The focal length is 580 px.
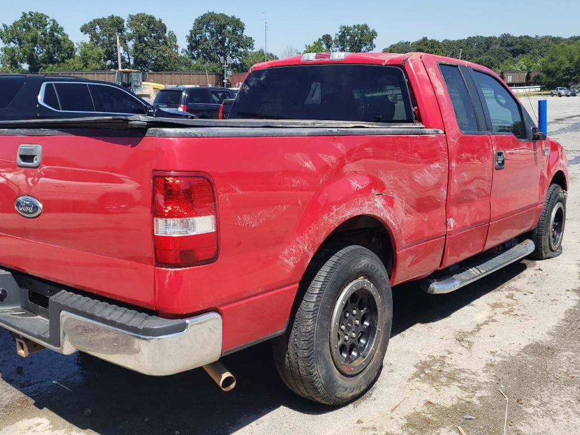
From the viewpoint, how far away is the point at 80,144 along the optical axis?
2.60 m

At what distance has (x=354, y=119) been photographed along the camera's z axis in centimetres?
425

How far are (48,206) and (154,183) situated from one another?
76 cm

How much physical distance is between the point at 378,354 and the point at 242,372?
0.91 m

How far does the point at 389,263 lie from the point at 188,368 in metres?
1.73

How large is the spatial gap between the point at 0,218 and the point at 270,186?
1532mm

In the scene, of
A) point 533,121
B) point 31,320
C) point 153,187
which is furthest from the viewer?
point 533,121

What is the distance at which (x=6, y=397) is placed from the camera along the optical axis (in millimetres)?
3382

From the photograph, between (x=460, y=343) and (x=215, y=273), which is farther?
(x=460, y=343)

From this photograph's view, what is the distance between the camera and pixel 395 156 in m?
3.49

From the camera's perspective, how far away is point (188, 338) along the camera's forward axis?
2.39 m

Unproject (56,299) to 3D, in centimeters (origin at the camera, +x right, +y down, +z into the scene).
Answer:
(-110, 39, 270)

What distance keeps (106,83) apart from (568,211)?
8.15 meters

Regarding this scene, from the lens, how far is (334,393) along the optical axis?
3187 mm

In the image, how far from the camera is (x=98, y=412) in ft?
10.6

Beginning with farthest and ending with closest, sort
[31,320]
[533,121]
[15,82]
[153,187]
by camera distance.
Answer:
[15,82] → [533,121] → [31,320] → [153,187]

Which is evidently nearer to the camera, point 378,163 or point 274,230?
point 274,230

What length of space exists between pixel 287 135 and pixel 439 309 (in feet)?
9.43

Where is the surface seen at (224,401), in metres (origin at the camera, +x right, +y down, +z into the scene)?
(-0.38, 1.08, 3.40)

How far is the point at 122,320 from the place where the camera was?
8.04 ft

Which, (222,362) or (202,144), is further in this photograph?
(222,362)

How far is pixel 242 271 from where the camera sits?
8.51 feet

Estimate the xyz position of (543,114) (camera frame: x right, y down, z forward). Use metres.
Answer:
(2.73, -1.11, 6.37)
